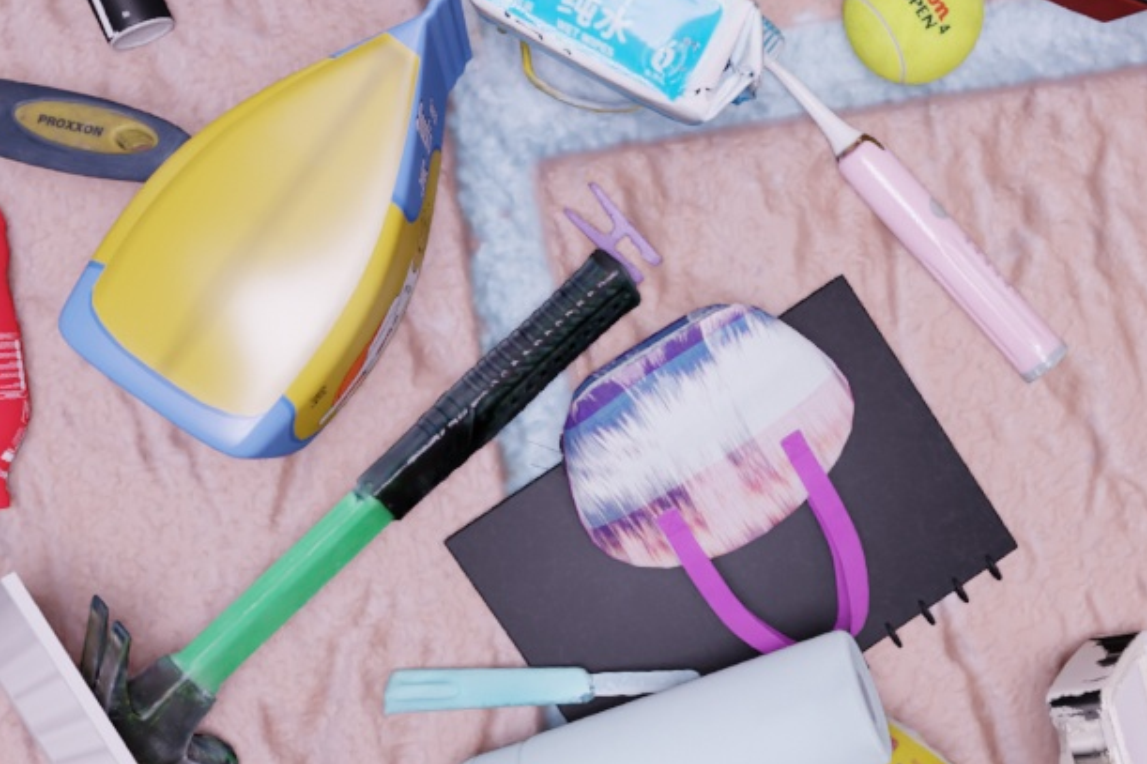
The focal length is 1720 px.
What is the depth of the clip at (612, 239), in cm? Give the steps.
Edges: (565, 207), (641, 283)
True span across the view ≈ 5.2 cm
Apparent span = √((641 − 565)² + (283 − 207)²) = 107 px
Distance from the camera = focal length × true span ÷ apparent span = 1720 × 5.2 ÷ 107 = 83.6 cm
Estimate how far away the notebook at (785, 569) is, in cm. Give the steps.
Edges: (525, 663), (923, 399)
True span across the view ≈ 23.3 cm
Apparent span = √((923 − 525)² + (663 − 399)²) = 478 px
Distance from the camera = focal length × true span ÷ apparent span = 1720 × 23.3 ÷ 478 = 83.8 cm
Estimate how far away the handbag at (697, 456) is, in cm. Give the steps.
Edges: (752, 306), (752, 648)
True span across the view ≈ 16.0 cm
Apparent span = 648 − 306 = 342 px
Distance from the camera = focal length × true span ÷ apparent span = 1720 × 16.0 ÷ 342 = 80.5 cm
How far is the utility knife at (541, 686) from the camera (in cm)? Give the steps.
Edges: (384, 686), (691, 680)
True span across the view ≈ 14.7 cm
Apparent span = √((691 − 384)² + (686 − 680)²) = 307 px
Distance from the camera = focal length × true span ÷ apparent span = 1720 × 14.7 ÷ 307 = 82.4 cm
